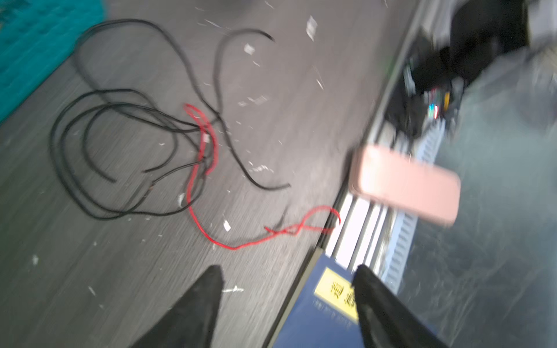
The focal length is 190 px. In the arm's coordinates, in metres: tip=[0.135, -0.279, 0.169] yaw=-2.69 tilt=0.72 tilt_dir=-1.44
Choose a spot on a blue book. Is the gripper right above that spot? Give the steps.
Blue book: pixel (318, 322)
Spot straight below the gripper: (250, 237)
Error right in the picture ≈ 0.080 m
Error up in the picture ≈ -0.091 m
Picture right, in the arm's axes = (cos(yaw), sin(yaw)) = (cos(-2.69), sin(-2.69)) = (-0.900, -0.436)
Picture up, in the arm's axes = (-sin(yaw), cos(yaw)) = (0.436, -0.900)
Move = error right × picture right + error up × picture up = 0.080 × (-0.900, -0.436) + (-0.091) × (0.436, -0.900) = (-0.112, 0.047) m
Target = tip + move = (0.135, -0.279) + (-0.112, 0.047) = (0.023, -0.232) m
Distance to move = √((-0.112)² + 0.047²) = 0.121 m
Lined up (within 0.02 m)? 0.121 ≥ 0.02, so no
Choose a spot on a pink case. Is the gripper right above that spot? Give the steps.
Pink case: pixel (409, 185)
Spot straight below the gripper: (250, 237)
Error right in the picture ≈ 0.224 m
Error up in the picture ≈ 0.063 m
Picture right, in the arm's axes = (cos(yaw), sin(yaw)) = (cos(-2.69), sin(-2.69)) = (-0.900, -0.436)
Picture up, in the arm's axes = (-sin(yaw), cos(yaw)) = (0.436, -0.900)
Move = error right × picture right + error up × picture up = 0.224 × (-0.900, -0.436) + 0.063 × (0.436, -0.900) = (-0.174, -0.154) m
Target = tip + move = (0.135, -0.279) + (-0.174, -0.154) = (-0.039, -0.433) m
Distance to move = √((-0.174)² + (-0.154)²) = 0.232 m
Lined up (within 0.02 m)? 0.232 ≥ 0.02, so no
